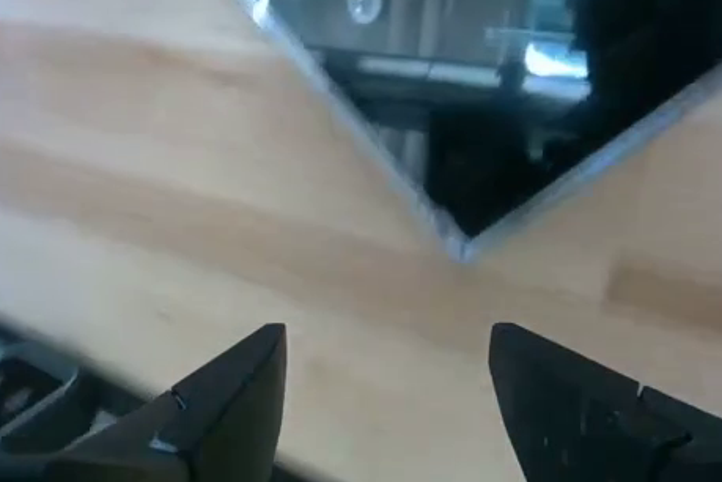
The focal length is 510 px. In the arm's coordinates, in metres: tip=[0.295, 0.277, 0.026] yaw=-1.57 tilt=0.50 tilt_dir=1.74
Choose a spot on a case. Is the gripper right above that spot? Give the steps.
Case: pixel (519, 70)
Spot straight below the gripper: (458, 281)
Offset right in the image: about 0.009 m
Offset up in the image: about 0.054 m
Image right, in the arm's axes = (cos(yaw), sin(yaw)) = (cos(-1.57), sin(-1.57)) = (0.001, -1.000)
Image up, in the arm's axes = (-sin(yaw), cos(yaw)) = (1.000, 0.001)
Move = offset right * image right + offset up * image up = 0.009 * (0.001, -1.000) + 0.054 * (1.000, 0.001) = (0.054, -0.009) m
Target = tip + move = (0.295, 0.277) + (0.054, -0.009) = (0.349, 0.268) m
Length of the move = sqrt(0.054^2 + (-0.009)^2) = 0.055 m
Lined up (within 0.02 m)? 0.055 >= 0.02, so no
